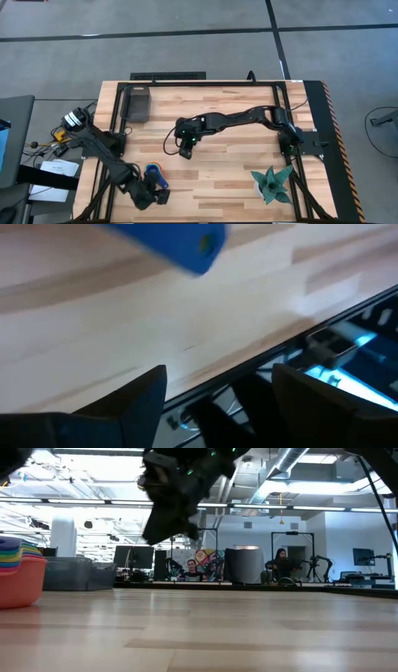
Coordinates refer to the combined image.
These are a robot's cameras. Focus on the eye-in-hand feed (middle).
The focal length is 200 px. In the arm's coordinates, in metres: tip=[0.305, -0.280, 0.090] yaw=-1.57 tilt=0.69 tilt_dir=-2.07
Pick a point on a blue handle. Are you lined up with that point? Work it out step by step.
Blue handle: pixel (186, 246)
Where the gripper would land if lowered vertically: (155, 314)
Offset right in the picture: about -0.004 m
Offset up in the picture: about 0.060 m
Picture right, in the arm's axes = (cos(yaw), sin(yaw)) = (cos(-1.57), sin(-1.57)) = (0.001, -1.000)
Picture up, in the arm's axes = (-sin(yaw), cos(yaw)) = (1.000, 0.001)
Move = offset right * picture right + offset up * picture up = -0.004 * (0.001, -1.000) + 0.060 * (1.000, 0.001) = (0.060, 0.004) m
Goal = tip + move = (0.305, -0.280) + (0.060, 0.004) = (0.365, -0.276) m
Length of the move = sqrt(0.060^2 + 0.004^2) = 0.060 m
Lined up (within 0.02 m)? 0.060 >= 0.02, so no
